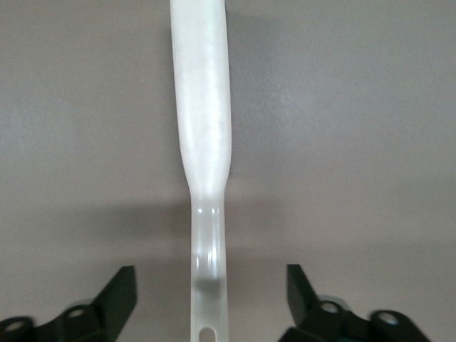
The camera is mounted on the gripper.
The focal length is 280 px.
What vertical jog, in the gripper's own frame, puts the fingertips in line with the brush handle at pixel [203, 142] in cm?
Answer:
up: 7.6
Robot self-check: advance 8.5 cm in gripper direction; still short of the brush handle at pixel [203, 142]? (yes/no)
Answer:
no
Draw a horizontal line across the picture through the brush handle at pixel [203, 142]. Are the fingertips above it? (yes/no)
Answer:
no
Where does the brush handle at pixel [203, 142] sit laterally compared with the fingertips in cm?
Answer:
left: 0.7
